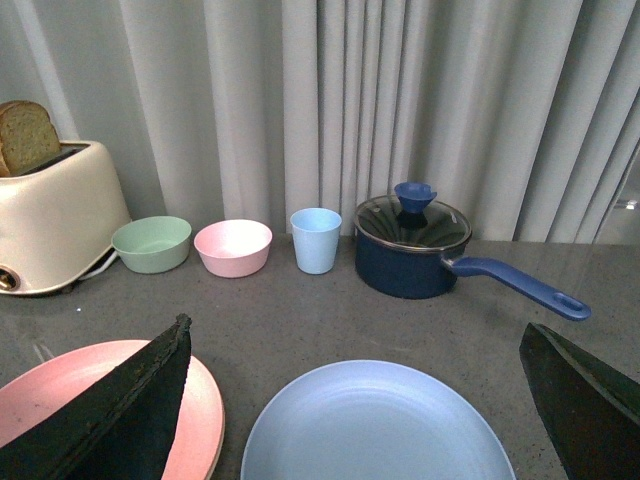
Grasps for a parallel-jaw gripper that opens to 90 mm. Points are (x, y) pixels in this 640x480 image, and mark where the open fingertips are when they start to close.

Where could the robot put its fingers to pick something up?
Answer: [[289, 248], [345, 245]]

